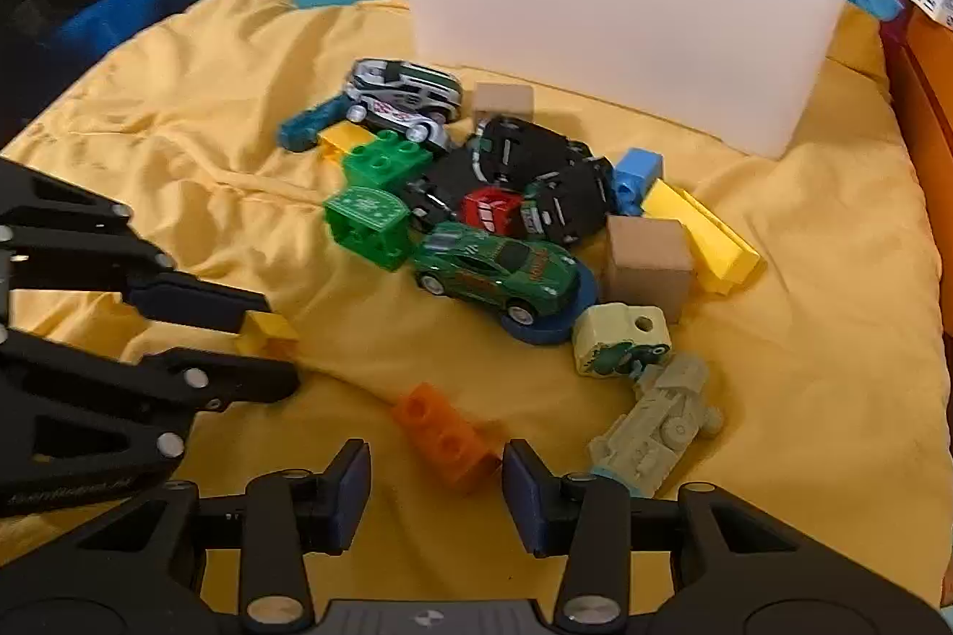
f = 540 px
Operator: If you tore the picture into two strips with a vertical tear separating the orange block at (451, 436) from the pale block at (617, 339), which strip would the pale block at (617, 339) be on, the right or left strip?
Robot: right
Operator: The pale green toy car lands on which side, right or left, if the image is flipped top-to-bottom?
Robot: right
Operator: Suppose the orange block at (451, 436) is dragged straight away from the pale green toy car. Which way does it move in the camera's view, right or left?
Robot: left
